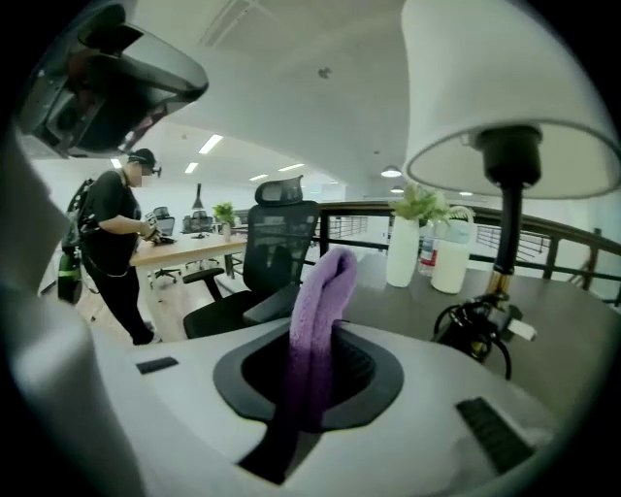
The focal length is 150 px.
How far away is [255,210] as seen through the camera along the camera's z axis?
2.889 feet

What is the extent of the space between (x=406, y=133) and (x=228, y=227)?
4.25m

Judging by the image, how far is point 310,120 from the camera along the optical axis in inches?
95.45

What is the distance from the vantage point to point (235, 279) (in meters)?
1.83

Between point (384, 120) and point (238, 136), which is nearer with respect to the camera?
point (238, 136)

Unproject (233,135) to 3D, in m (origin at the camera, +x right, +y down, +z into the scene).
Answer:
(-1.134, -1.569, 1.651)

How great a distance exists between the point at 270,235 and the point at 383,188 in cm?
655.8

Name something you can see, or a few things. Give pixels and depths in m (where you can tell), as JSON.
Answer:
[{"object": "folded strip", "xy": [325, 292], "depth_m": 0.092}, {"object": "person", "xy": [117, 244]}]

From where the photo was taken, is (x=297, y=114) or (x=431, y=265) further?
(x=297, y=114)

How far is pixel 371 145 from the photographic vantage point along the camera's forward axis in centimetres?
339.2

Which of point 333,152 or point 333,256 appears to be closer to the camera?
point 333,256

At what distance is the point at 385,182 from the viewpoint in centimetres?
535.9

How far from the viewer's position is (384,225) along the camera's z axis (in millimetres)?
6657

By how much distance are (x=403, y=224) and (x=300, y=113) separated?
307.0cm

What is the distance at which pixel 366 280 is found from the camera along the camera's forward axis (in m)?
0.40

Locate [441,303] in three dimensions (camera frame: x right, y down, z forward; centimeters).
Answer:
(28.8, 13.2, 25.1)

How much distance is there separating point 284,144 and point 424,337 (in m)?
3.02

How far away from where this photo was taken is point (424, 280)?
372mm
